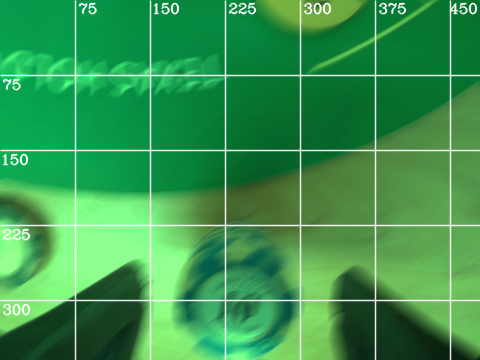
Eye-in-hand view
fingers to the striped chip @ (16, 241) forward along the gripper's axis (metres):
0.028
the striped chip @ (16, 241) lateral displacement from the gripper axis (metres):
left 0.098
